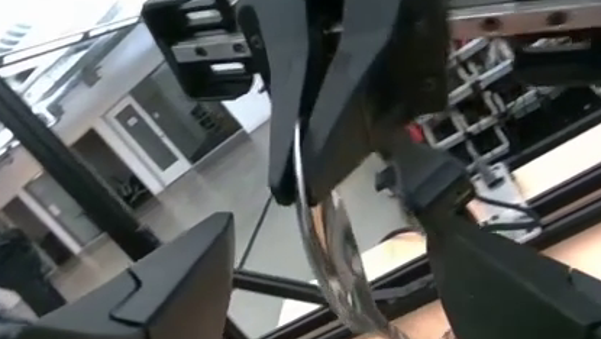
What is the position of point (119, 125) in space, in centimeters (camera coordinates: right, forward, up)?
(-211.6, 537.2, 51.7)

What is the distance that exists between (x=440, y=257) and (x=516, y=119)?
7.334ft

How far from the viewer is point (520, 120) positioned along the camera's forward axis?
2125 millimetres

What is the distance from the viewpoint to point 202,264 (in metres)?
0.080

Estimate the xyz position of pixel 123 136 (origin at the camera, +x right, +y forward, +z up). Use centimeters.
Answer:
(-206.9, 539.1, 38.3)

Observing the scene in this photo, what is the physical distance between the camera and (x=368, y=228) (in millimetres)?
2695

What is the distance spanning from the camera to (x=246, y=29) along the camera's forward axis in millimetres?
190

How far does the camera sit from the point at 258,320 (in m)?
2.706

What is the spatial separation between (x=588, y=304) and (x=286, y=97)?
109 millimetres

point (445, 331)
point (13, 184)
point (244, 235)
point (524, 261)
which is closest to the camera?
point (524, 261)

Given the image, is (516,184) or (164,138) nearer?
(516,184)

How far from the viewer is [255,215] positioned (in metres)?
4.265

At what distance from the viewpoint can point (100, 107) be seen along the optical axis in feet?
17.135

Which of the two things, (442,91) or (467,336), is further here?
(442,91)

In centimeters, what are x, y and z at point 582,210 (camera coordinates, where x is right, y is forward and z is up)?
(31.9, 54.1, -4.6)

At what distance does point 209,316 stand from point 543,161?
698 mm

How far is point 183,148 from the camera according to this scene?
5.555 m

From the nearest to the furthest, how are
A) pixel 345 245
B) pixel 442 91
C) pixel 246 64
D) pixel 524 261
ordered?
pixel 524 261 → pixel 345 245 → pixel 442 91 → pixel 246 64

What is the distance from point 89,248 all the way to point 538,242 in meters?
5.099

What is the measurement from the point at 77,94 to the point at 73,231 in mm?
1517

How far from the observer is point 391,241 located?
78.6cm

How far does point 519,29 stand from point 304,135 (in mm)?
89
